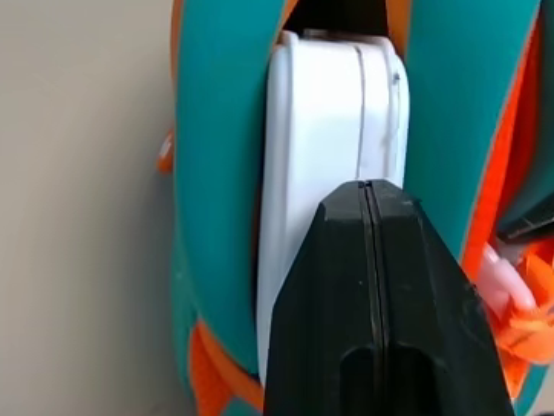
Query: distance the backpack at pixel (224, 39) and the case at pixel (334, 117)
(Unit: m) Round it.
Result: Around 0.03 meters.
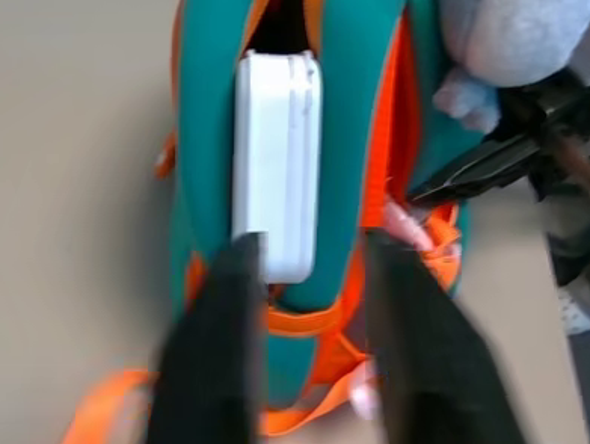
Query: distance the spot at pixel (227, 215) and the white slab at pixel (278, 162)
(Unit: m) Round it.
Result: Around 0.04 meters.
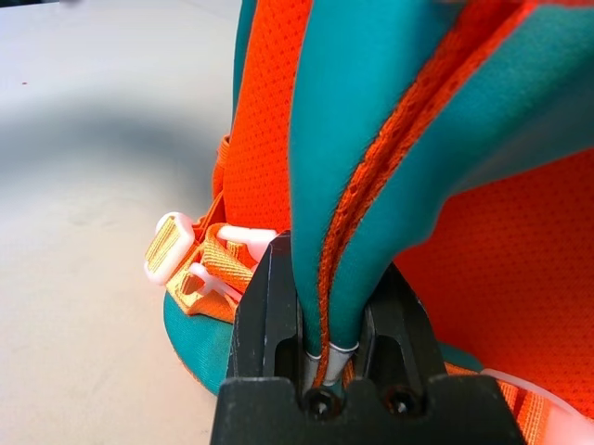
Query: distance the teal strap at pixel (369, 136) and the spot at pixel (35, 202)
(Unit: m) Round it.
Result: Around 0.30 meters.
